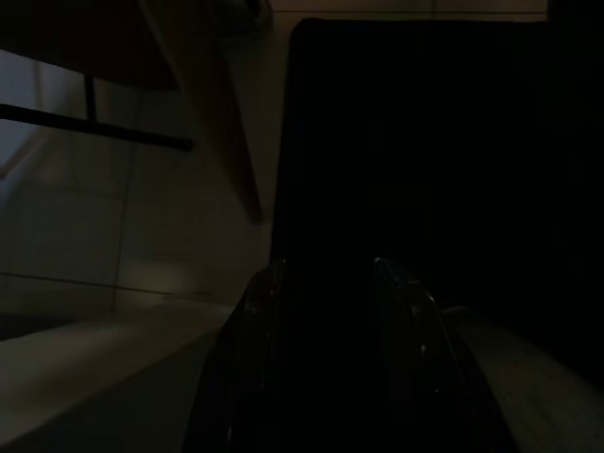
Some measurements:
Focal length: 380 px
So which is further, the spot at <242, 243> or the table leg at <226, 141>?
A: the table leg at <226, 141> B: the spot at <242, 243>
B
Could you figure out which of the spot at <206, 127> and the spot at <165, 267> is farther away?
A: the spot at <206, 127> B: the spot at <165, 267>
B
From this vantage point, how far off is the spot at <118, 150>?
A: 128.6 in B: 256.4 in C: 64.5 in D: 32.3 in
D
Tell me how far it is between the table leg at <226, 141> and the spot at <242, 243>.
A: 58.9 in B: 14.3 in C: 22.9 in D: 36.7 in
B
